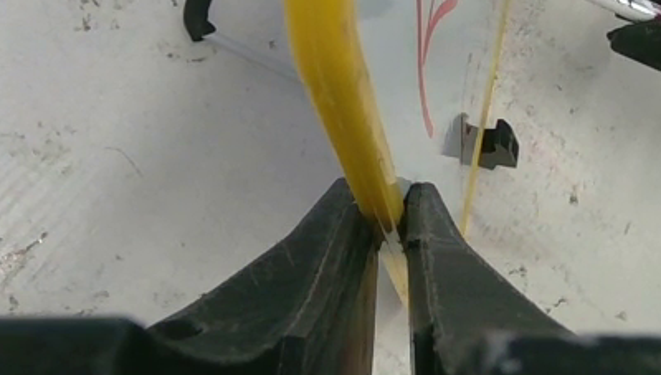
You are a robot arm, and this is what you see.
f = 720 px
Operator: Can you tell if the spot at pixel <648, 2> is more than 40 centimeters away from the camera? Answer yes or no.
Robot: No.
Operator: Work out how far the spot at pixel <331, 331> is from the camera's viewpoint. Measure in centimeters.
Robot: That's 8.4 centimeters.
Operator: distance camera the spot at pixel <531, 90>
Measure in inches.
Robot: The camera is 15.2 inches from the spot at pixel <531, 90>.
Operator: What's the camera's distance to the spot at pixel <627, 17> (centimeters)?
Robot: Approximately 28.2 centimeters.
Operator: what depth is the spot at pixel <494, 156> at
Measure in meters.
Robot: Estimated at 0.344 meters.
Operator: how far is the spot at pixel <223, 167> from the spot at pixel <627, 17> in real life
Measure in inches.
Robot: 7.1 inches or so.
